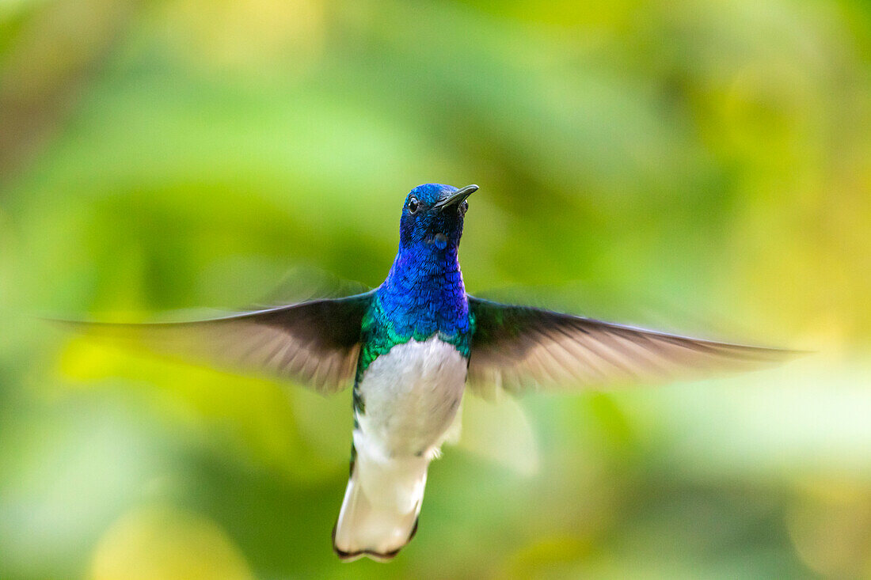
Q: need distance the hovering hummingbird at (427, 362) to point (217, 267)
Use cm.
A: About 10.8cm.
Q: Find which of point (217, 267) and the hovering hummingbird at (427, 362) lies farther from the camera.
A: That's point (217, 267).
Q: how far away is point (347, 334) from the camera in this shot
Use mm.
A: Estimated at 272mm.
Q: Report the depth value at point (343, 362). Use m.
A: Roughly 0.277m from the viewpoint.
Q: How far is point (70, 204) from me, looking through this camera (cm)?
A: I'd say 35.1cm.
